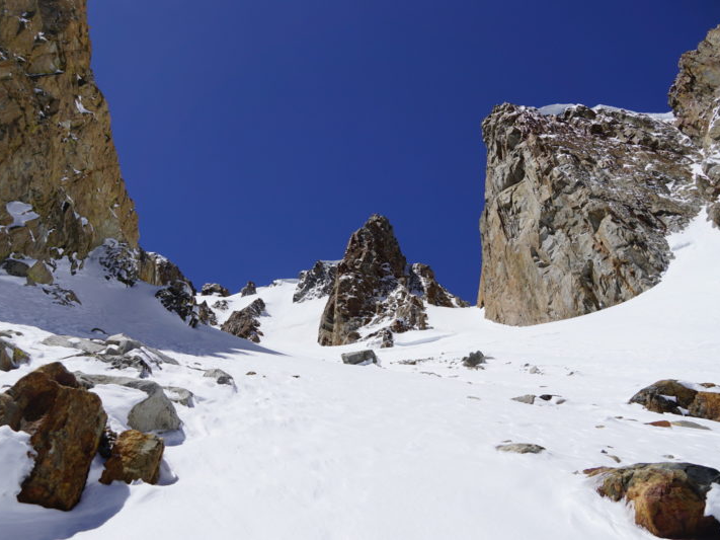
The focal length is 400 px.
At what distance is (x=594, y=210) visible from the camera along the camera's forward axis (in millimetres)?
35518

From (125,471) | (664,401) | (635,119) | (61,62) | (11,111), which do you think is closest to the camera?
(125,471)

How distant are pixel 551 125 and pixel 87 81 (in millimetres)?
46392

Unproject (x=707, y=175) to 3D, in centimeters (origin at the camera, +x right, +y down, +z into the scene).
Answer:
(3108, -841, 3501)

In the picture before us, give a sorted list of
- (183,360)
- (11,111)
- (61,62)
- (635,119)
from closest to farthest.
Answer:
(183,360), (11,111), (61,62), (635,119)

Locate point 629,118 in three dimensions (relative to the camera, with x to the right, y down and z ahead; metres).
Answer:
(32.29, -18.16, 47.19)

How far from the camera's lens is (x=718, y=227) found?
31247 mm

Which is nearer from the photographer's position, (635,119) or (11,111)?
(11,111)

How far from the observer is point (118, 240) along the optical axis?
30257 millimetres

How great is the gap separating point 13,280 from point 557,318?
127 feet

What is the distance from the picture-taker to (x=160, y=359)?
1071cm

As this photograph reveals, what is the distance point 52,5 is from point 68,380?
32.6 metres

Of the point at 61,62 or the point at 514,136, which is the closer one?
the point at 61,62

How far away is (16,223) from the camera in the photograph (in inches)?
834

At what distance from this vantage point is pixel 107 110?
1236 inches

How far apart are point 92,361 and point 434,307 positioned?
5264 centimetres

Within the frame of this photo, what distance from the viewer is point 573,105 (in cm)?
5077

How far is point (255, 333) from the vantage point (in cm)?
6854

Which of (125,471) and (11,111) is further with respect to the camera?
(11,111)

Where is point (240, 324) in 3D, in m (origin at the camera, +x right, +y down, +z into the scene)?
(-21.97, 10.13, 75.64)

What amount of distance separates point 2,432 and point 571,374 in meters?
16.5

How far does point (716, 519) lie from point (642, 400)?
26.6 feet

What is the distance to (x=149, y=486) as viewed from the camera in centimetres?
447
